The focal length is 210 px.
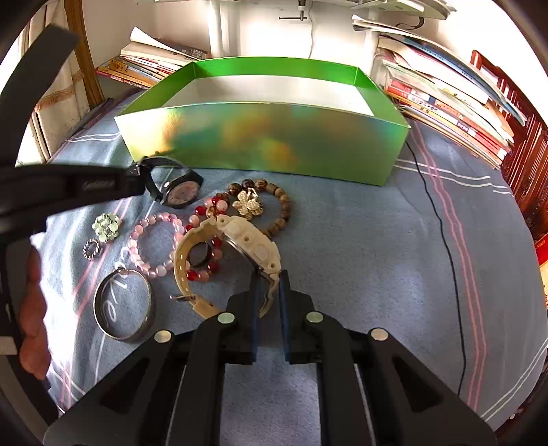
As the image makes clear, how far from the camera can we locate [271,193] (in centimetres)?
18.1

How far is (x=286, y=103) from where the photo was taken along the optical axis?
0.136m

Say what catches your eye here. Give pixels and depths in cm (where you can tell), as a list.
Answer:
- empty green box (267, 144): 17.0 cm
- silver bangle (123, 309)
- thin black cable (441, 223)
- pink bead bracelet (151, 240)
- gold flower (247, 204): 16.0 cm
- small ring (91, 249)

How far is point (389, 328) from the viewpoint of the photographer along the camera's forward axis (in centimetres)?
11.6

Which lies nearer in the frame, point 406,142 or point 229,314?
point 229,314

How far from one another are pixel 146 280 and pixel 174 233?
0.149ft

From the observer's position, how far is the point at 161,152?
18.5cm

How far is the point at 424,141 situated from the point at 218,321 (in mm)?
344

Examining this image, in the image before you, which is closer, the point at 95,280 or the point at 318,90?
the point at 95,280

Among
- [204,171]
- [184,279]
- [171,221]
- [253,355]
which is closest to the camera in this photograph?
[253,355]

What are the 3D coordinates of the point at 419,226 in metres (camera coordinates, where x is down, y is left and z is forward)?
(0.003, -0.140, 0.163)

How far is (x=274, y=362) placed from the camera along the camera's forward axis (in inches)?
4.23

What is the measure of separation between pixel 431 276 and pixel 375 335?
121mm

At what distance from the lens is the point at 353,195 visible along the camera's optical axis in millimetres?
183

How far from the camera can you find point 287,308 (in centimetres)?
8.5

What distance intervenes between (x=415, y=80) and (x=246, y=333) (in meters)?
0.380

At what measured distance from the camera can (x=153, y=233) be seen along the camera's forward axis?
0.159 metres

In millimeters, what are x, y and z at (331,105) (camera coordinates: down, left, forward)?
(-190, -98, 291)
